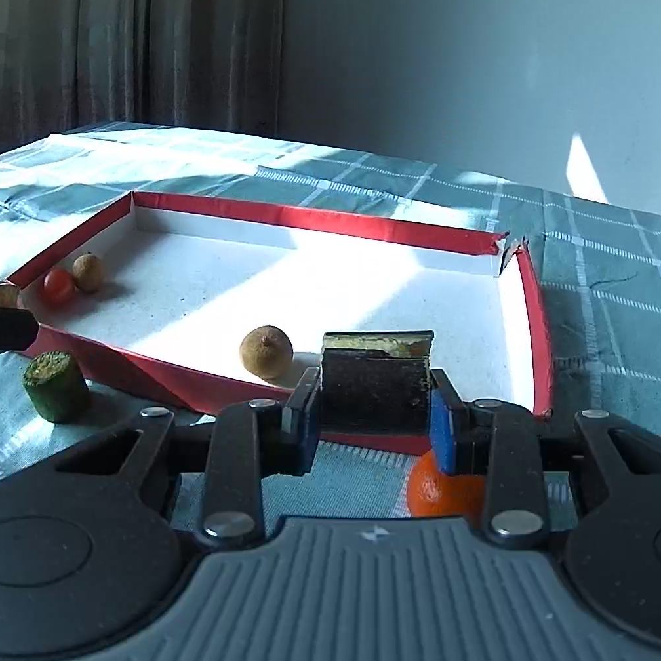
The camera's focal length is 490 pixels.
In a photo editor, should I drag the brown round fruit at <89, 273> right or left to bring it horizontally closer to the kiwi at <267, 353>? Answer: Right.
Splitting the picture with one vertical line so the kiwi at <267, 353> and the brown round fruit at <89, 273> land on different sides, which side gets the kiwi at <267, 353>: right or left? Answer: Right.
